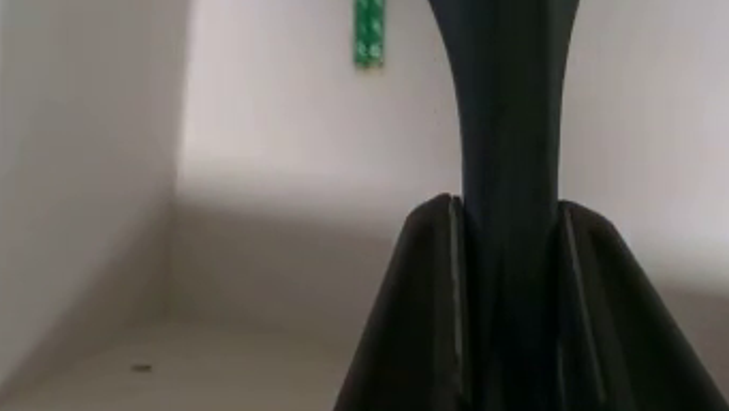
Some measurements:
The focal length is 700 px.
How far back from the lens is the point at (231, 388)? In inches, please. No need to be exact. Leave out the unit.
12
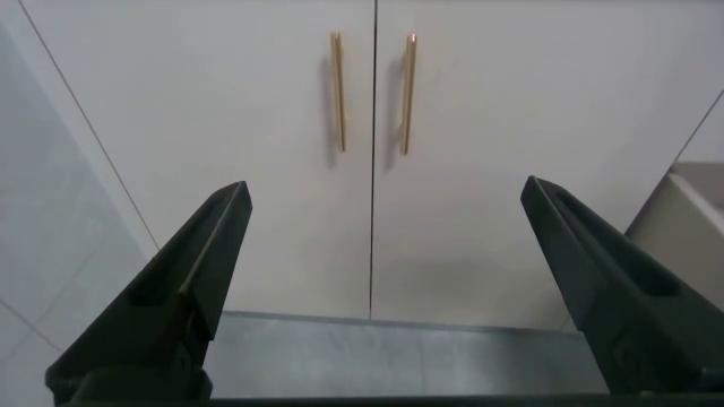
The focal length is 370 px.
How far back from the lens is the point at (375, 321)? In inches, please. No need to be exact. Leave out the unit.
35
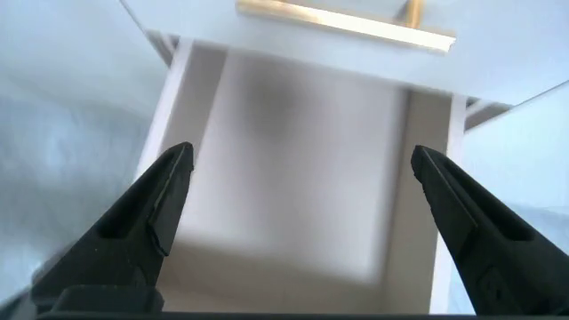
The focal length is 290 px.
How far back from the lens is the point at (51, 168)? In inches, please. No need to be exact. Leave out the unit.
33
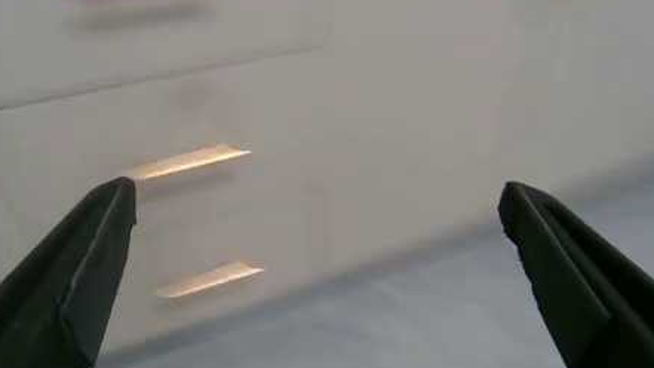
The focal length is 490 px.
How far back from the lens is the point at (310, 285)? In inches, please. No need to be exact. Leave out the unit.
34
